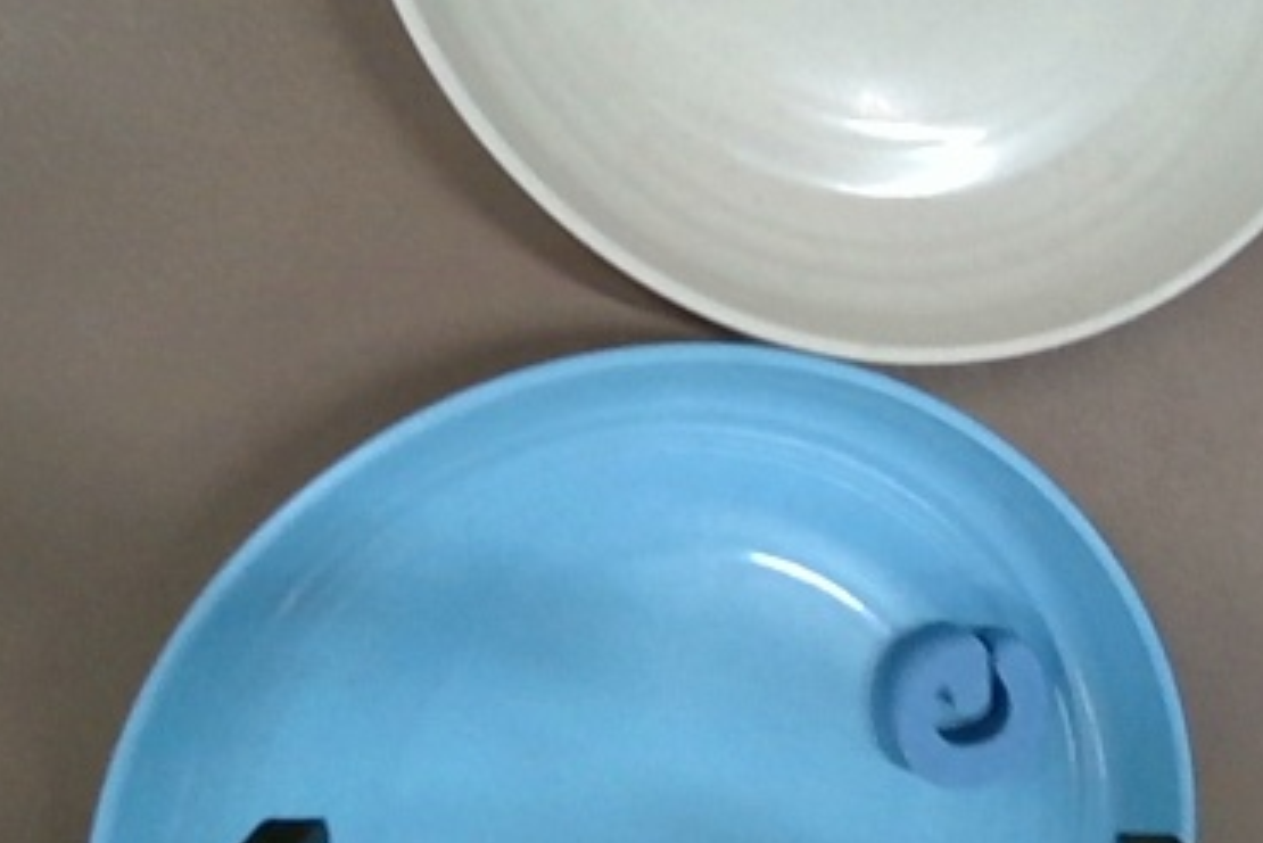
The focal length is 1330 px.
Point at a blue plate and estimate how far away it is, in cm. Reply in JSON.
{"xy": [558, 643], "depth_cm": 24.3}
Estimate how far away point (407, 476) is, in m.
0.221
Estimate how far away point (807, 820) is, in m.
0.260
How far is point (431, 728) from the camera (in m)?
0.239
